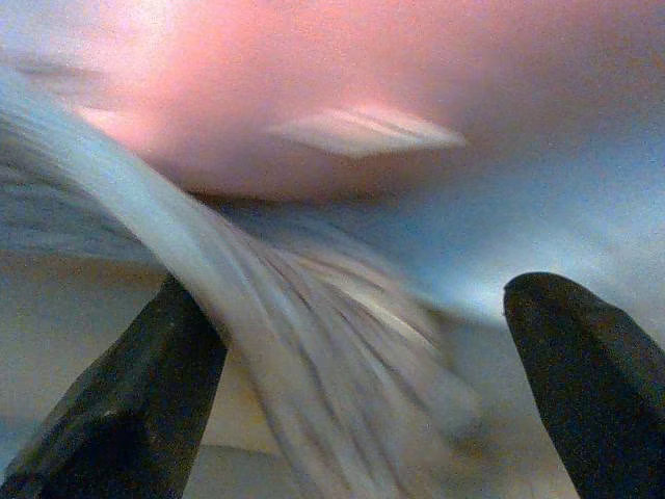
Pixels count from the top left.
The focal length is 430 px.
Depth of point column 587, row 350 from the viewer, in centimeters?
7.2
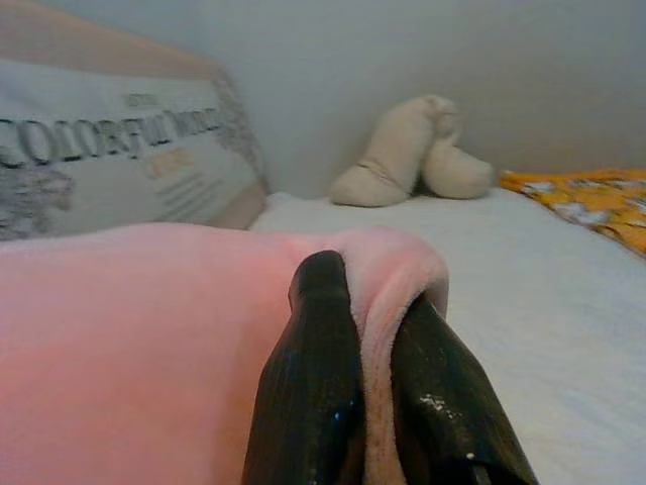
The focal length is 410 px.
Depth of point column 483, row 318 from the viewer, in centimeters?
58.9
